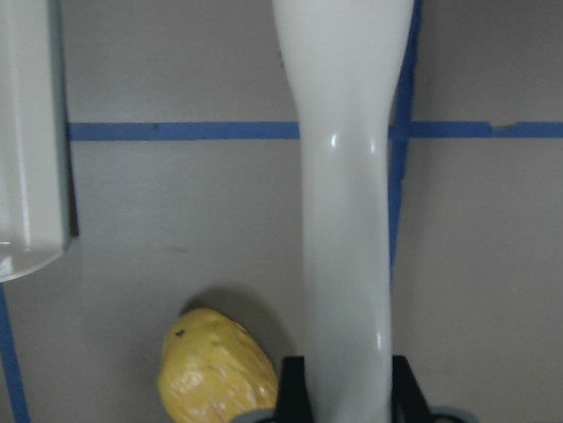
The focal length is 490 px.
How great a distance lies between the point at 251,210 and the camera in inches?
11.57

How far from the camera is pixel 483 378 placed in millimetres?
354

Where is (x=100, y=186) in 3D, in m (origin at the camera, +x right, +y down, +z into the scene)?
(-0.101, -0.014, 0.283)

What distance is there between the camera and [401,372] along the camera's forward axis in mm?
143

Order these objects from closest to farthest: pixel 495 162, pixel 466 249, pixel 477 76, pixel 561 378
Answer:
pixel 477 76, pixel 495 162, pixel 466 249, pixel 561 378

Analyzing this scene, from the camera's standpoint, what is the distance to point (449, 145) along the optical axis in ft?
0.943

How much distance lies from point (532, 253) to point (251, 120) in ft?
0.670

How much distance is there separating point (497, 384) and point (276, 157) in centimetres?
23.9

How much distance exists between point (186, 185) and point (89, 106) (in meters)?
0.066

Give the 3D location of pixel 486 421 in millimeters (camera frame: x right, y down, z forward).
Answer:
(157, 160, 368)

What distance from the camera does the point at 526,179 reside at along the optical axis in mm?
299

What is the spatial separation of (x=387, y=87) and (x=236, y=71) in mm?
154

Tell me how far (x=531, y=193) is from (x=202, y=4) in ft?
0.739

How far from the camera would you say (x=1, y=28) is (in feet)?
0.785

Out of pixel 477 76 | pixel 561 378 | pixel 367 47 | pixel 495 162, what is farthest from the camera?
pixel 561 378

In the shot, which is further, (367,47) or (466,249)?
(466,249)

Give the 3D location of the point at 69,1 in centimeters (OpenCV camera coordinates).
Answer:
(-10.4, -10.3, 24.6)

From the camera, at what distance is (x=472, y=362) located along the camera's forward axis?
34.7 cm

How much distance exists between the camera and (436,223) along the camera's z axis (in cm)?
30.6

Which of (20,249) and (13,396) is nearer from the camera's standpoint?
(20,249)

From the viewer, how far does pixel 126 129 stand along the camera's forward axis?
0.893 ft

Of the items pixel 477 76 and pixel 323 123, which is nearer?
pixel 323 123

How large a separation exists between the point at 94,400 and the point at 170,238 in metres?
0.130
